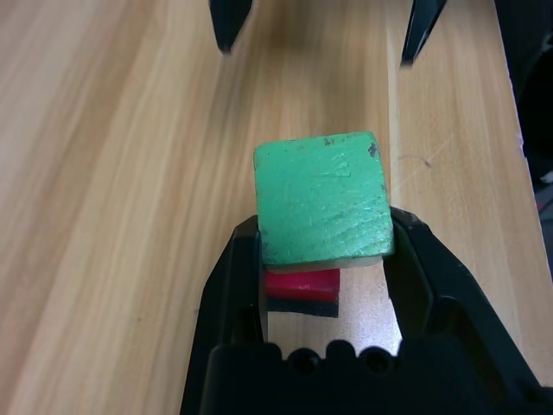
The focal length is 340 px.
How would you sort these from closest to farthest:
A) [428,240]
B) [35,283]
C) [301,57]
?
1. [428,240]
2. [35,283]
3. [301,57]

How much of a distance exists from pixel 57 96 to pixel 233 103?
14.7cm

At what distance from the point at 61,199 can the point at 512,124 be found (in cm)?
32.8

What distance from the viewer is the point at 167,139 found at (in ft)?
0.843

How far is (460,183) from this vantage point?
0.227m

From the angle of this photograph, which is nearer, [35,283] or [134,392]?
[134,392]

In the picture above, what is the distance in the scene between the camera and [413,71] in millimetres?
264

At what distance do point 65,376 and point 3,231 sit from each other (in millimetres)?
113

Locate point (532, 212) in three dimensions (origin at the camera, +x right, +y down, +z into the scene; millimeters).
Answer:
(164, 2, 216)

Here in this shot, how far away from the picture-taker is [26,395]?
0.642 feet

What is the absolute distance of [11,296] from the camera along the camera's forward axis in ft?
0.720

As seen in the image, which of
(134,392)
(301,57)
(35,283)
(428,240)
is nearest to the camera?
(428,240)

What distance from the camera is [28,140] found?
0.263 metres

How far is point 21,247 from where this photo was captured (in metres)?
0.232

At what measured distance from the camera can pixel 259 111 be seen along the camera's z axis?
0.860 ft

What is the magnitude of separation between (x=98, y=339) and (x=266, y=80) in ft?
0.714

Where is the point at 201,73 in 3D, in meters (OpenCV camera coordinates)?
(-0.061, -0.112, 0.278)

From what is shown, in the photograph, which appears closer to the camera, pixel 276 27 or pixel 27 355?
pixel 27 355

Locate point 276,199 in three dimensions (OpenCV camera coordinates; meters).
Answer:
(0.000, -0.003, 0.109)

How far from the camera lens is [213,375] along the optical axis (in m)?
0.063

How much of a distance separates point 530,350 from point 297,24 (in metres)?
0.286

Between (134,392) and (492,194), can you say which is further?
(492,194)

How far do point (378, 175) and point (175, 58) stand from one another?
9.54 inches
